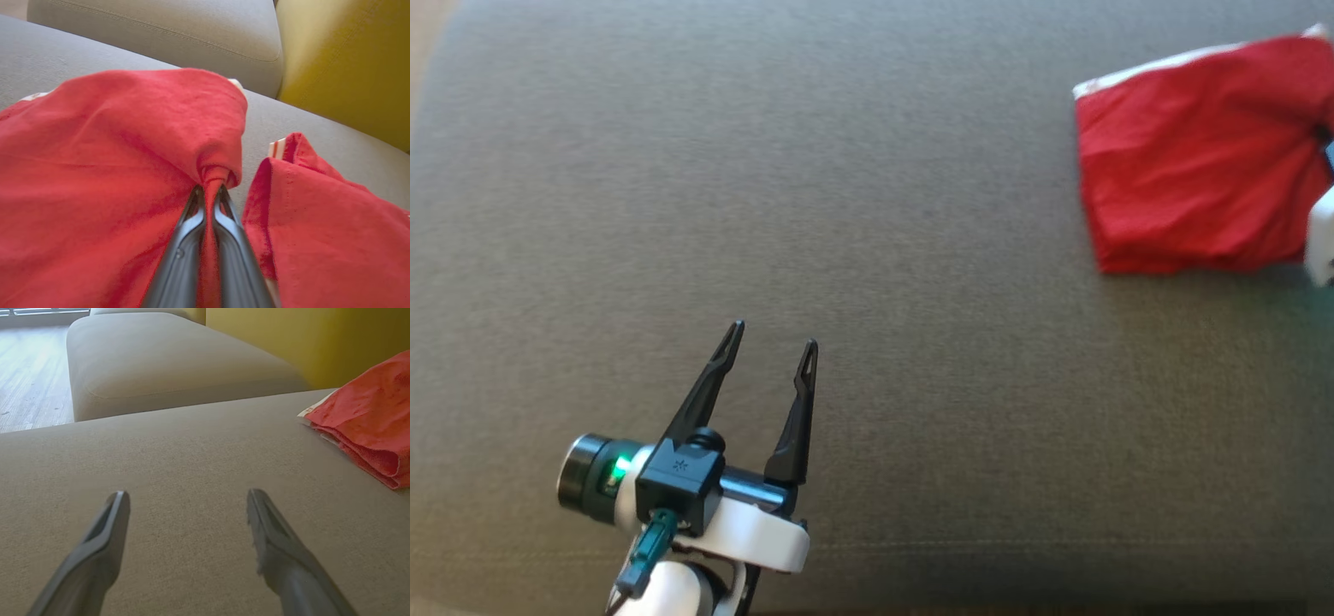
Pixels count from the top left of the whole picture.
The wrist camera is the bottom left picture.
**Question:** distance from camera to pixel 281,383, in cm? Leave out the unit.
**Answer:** 77.1

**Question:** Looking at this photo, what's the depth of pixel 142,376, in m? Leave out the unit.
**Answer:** 0.670

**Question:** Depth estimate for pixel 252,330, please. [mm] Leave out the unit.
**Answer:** 1121

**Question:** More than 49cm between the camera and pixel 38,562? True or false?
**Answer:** False

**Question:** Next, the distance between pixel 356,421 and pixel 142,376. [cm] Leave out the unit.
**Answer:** 48.0

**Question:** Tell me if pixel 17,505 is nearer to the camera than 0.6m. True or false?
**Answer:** True

